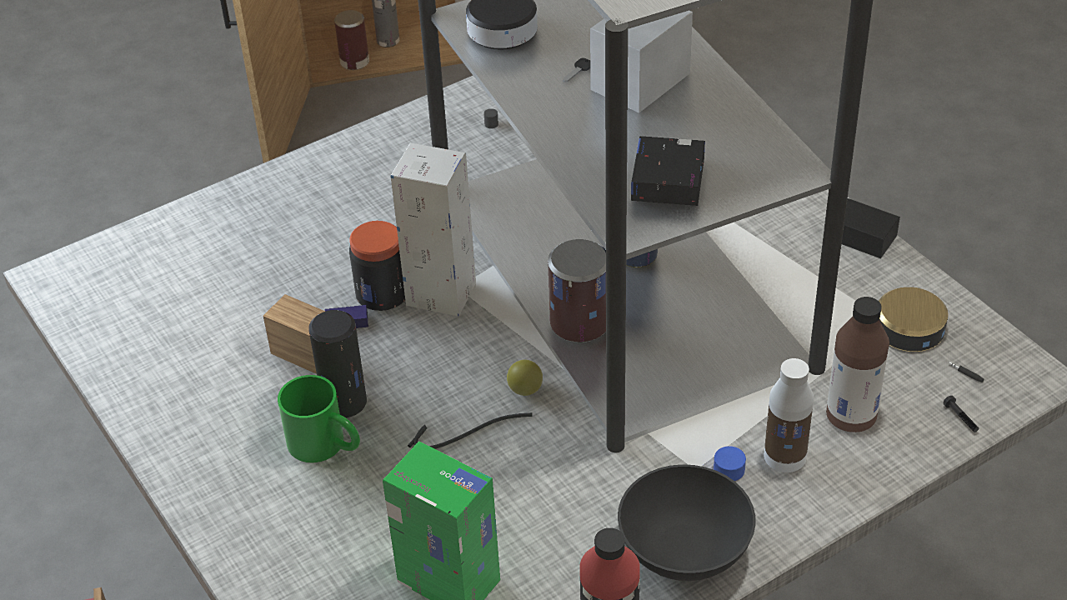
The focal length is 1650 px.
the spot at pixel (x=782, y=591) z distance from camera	2.67 meters
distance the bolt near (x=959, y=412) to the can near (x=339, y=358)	0.72 meters
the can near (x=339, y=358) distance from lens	1.87 meters
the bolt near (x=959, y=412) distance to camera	1.91 meters
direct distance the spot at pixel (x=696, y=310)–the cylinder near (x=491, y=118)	0.47 meters
